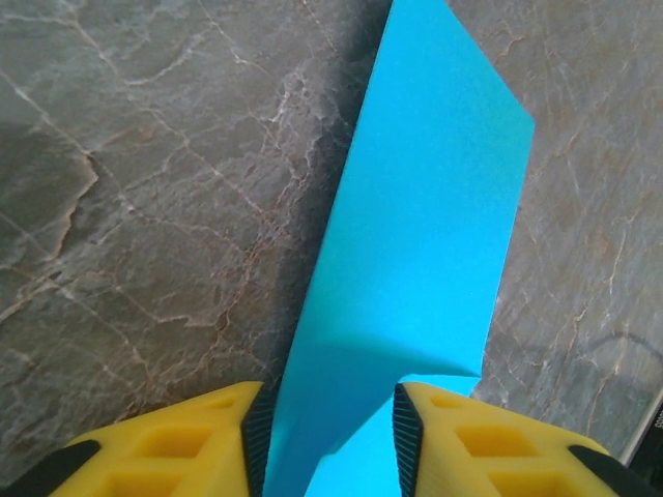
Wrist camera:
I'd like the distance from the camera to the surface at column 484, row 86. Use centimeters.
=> 13.0 cm
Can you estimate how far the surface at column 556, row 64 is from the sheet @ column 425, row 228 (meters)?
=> 0.109 m
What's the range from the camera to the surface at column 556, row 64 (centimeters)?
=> 16.9 cm
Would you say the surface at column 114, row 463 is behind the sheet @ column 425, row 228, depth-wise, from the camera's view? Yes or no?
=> no
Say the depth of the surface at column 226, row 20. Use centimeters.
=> 8.4 cm
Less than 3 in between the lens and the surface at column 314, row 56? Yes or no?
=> no
